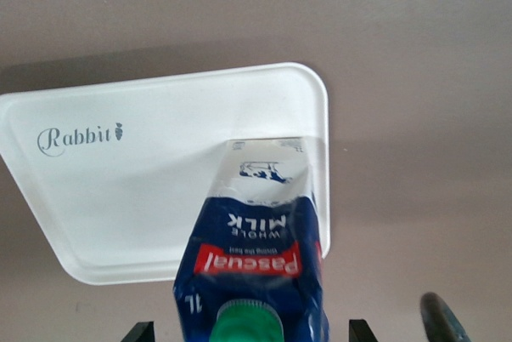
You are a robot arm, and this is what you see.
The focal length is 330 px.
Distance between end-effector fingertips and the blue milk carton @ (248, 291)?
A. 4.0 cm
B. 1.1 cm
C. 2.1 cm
C. 2.1 cm

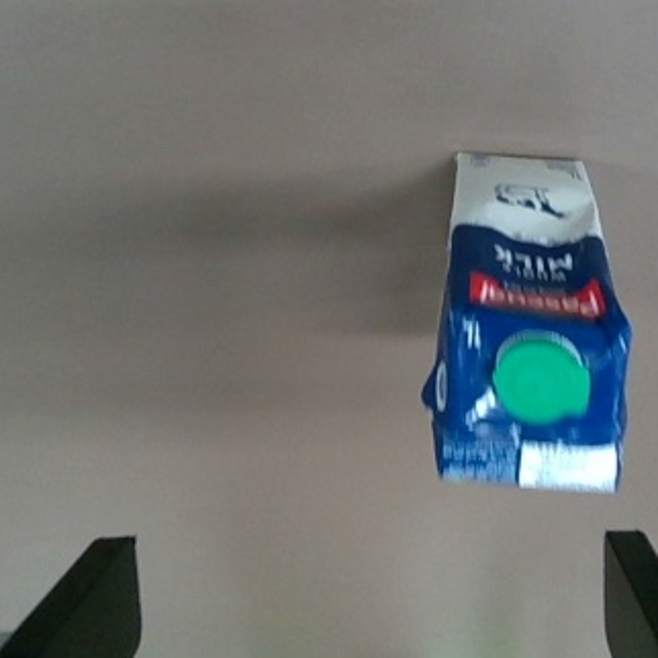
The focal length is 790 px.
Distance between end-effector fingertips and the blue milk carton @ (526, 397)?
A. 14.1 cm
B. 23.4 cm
A. 14.1 cm

